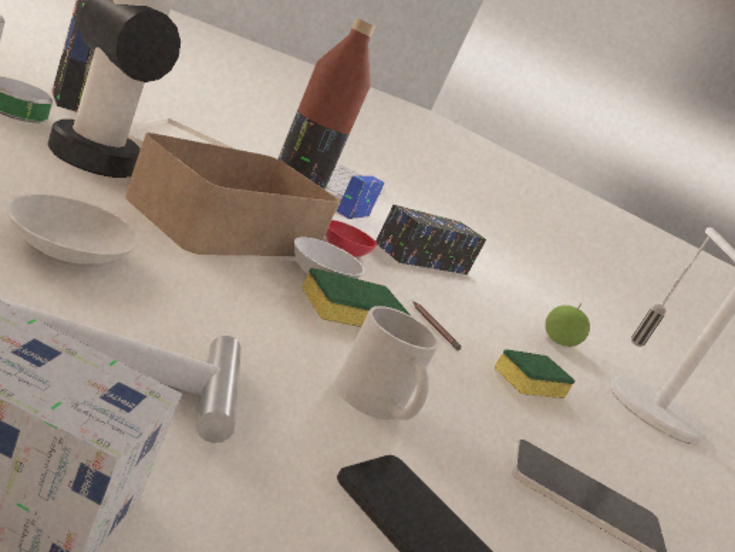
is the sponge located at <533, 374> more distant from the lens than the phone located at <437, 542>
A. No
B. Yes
B
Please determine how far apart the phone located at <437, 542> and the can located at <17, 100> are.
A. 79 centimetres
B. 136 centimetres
A
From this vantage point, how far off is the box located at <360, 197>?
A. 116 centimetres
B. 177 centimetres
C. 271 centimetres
A
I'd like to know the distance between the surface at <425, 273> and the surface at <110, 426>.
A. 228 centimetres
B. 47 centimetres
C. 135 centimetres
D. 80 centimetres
D
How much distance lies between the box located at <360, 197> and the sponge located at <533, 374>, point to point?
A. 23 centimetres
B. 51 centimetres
B
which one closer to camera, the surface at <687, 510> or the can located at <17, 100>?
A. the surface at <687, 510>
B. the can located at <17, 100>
A
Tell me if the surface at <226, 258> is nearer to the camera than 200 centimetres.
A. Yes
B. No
A
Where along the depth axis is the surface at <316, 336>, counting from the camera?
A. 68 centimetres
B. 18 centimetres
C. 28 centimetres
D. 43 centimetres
A
